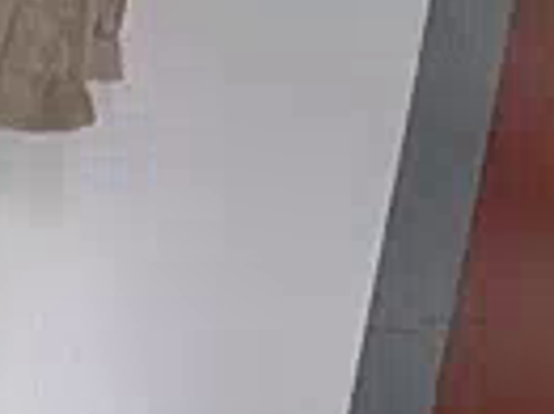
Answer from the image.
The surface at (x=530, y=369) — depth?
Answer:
~2.66 meters
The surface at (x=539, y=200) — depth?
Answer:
~2.51 meters
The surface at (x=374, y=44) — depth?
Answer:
~0.43 meters
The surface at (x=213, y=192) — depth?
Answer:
~0.37 meters
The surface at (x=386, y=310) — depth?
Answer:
~2.03 meters
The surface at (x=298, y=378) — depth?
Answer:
~0.43 meters
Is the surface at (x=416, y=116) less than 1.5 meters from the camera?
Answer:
No
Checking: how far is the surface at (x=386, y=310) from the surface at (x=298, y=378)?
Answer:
~1.62 meters
